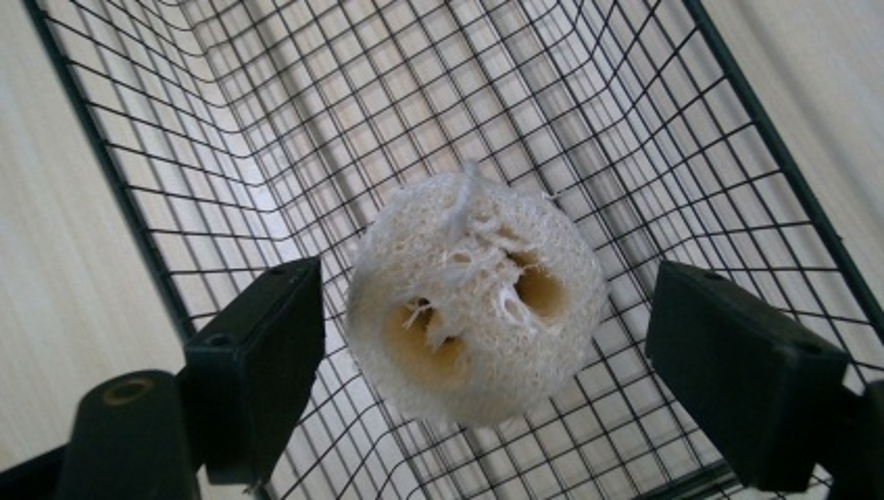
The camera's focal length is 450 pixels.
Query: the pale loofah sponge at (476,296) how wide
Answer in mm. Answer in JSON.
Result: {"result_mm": 59}
